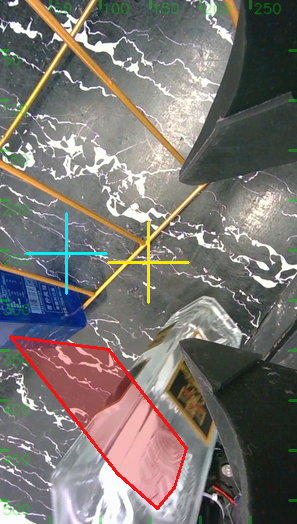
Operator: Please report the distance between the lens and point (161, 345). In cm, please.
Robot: About 21 cm.
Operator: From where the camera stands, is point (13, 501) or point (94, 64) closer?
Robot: Point (94, 64).
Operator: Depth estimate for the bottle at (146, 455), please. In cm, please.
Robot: About 15 cm.
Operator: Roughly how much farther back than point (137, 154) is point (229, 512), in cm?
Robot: About 10 cm.
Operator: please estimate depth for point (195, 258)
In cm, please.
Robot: About 31 cm.
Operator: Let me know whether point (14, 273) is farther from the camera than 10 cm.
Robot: Yes.
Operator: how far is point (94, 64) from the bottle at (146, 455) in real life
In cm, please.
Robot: About 22 cm.
